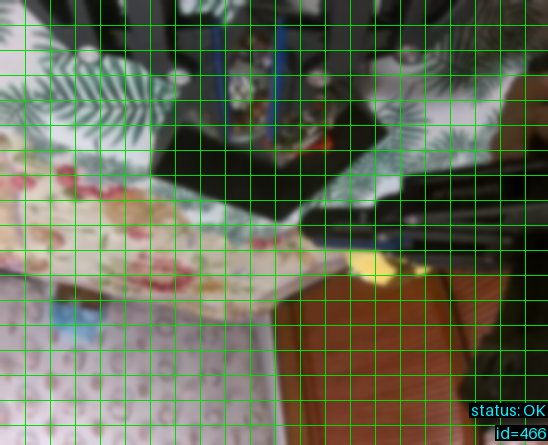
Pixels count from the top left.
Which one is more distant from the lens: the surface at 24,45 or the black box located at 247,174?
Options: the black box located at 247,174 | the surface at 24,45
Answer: the black box located at 247,174
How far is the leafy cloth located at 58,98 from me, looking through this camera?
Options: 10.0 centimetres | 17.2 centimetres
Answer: 17.2 centimetres
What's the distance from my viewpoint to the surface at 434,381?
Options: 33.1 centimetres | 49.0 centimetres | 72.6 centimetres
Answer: 72.6 centimetres
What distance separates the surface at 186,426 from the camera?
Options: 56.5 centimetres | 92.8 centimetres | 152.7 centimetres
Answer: 152.7 centimetres
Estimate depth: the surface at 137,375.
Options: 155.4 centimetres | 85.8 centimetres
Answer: 155.4 centimetres
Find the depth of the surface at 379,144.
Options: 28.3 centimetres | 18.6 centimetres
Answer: 28.3 centimetres
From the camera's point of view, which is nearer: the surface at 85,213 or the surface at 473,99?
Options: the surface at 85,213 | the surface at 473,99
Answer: the surface at 473,99
